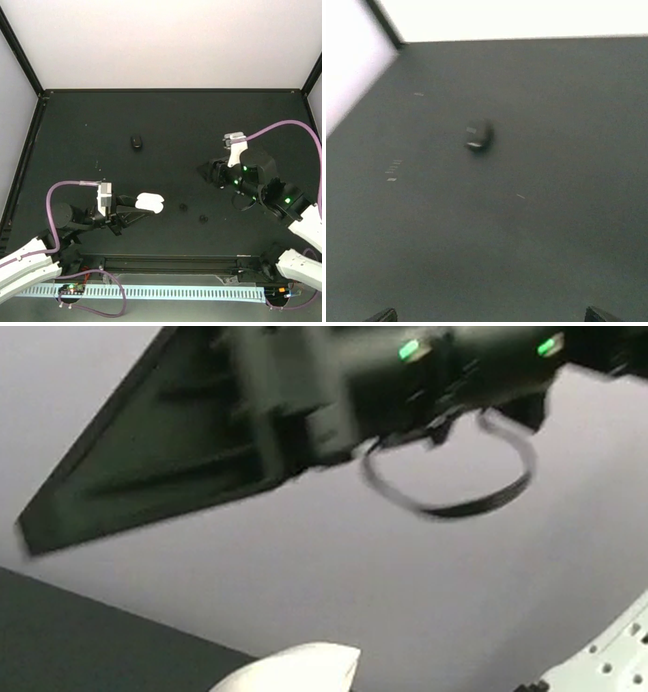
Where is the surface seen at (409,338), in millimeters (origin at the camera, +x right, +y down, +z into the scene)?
(29, -58, 270)

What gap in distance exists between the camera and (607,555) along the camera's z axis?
722 millimetres

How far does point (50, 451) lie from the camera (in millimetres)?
806

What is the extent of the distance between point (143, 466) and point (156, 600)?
22.78 inches

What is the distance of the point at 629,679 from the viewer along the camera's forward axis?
1.419 ft

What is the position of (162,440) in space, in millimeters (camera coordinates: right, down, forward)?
(-47, -21, 243)

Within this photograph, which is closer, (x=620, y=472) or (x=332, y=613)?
(x=620, y=472)

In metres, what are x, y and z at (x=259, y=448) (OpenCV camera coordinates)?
(-0.019, -0.018, 0.243)

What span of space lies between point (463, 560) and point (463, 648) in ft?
0.275

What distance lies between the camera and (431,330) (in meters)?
0.274

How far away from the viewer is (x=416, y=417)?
0.282m

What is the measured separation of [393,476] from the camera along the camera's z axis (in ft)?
2.432

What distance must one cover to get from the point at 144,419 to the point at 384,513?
52.0cm

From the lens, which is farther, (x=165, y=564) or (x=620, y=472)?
(x=165, y=564)

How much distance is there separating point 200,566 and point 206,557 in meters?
0.011

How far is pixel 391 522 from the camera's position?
74.9cm

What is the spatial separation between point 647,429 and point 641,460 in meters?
0.029

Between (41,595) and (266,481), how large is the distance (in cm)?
58.5

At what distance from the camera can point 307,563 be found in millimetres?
770

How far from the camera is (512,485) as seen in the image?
71.2 centimetres
